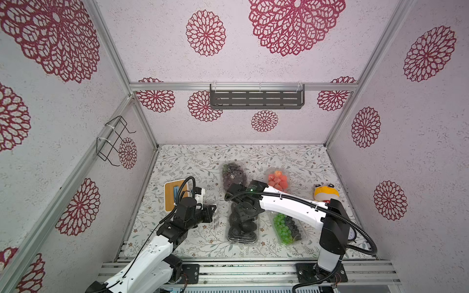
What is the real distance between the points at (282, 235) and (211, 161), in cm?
59.9
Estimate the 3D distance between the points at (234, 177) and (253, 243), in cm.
33.8
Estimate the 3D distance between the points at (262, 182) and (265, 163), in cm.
57.7
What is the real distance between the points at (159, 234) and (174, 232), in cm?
4.5
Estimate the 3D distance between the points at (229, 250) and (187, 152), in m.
0.663
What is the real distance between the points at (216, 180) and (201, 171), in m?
0.110
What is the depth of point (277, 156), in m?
1.182
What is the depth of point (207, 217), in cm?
72.1
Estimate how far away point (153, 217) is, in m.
0.915
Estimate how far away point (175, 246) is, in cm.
59.2
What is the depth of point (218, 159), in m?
1.164
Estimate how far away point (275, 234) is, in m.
0.830
